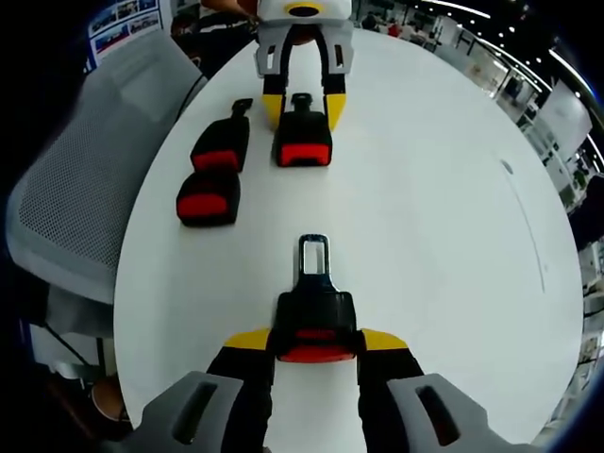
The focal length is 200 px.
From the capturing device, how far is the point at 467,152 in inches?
9.79

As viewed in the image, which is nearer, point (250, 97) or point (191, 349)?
point (191, 349)

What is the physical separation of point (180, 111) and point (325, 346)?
1.312 feet

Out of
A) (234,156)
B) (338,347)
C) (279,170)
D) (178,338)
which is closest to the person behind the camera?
(338,347)

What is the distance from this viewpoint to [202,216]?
0.484 feet

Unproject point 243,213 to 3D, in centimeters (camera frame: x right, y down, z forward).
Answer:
(-5.8, -1.7, 17.2)

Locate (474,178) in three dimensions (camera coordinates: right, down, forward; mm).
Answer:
(256, -83, 222)

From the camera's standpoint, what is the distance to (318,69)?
0.320 m

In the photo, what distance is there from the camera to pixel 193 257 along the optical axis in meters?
0.154

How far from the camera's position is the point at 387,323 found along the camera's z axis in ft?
0.467

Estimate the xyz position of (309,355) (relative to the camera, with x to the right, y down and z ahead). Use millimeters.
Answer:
(0, 74, 104)

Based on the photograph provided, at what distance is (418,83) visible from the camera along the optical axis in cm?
35.1

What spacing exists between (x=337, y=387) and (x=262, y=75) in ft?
0.973

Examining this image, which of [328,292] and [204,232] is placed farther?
[204,232]

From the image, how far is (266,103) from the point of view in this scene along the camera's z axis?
0.591 feet

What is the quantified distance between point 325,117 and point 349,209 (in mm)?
106

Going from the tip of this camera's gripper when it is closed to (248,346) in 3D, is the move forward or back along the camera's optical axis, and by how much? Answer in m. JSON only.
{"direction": "back", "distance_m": 0.044}

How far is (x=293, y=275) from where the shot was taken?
0.154m

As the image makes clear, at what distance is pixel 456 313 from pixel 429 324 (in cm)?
3.7

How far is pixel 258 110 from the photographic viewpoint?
238mm

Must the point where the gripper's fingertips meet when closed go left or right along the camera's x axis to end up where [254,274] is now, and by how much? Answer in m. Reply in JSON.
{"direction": "left", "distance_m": 0.047}

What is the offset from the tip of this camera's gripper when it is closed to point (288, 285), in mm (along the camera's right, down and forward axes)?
(-20, -21, 25)

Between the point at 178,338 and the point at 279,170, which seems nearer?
the point at 178,338

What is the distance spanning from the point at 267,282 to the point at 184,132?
243 millimetres

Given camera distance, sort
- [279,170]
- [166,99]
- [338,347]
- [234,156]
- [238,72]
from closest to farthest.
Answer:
1. [338,347]
2. [234,156]
3. [279,170]
4. [166,99]
5. [238,72]

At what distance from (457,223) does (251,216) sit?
22.3cm

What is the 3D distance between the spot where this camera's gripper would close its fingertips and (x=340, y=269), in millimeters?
50
